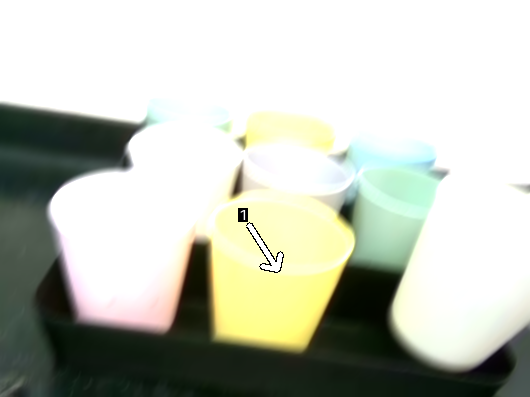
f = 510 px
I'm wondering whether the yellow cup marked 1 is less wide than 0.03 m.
no
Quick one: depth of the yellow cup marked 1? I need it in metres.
0.242 m
